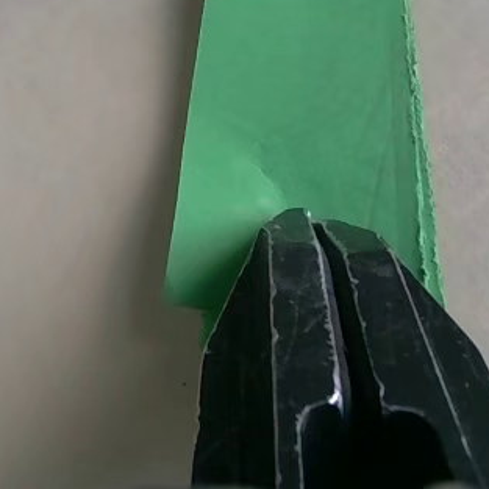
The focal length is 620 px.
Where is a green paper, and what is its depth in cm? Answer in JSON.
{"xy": [306, 105], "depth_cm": 11.7}
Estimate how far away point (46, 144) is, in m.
0.120
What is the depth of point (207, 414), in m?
0.060
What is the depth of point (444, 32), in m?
0.129
